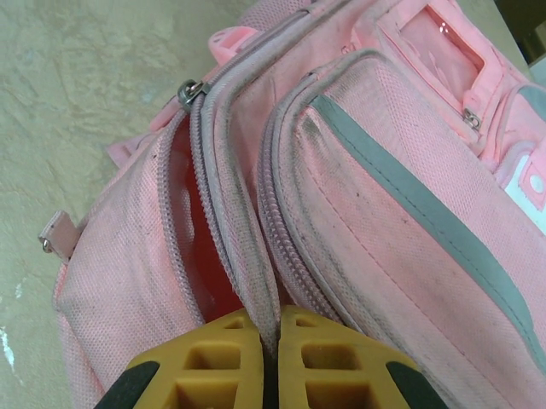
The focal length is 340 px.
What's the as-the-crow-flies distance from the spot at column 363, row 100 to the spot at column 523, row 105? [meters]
0.20 m
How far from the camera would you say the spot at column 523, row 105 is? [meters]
0.26 m
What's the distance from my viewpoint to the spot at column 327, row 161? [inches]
5 in
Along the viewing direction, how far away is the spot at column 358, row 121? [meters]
0.14 m
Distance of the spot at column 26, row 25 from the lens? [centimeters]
23 cm
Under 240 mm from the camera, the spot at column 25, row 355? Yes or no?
Yes
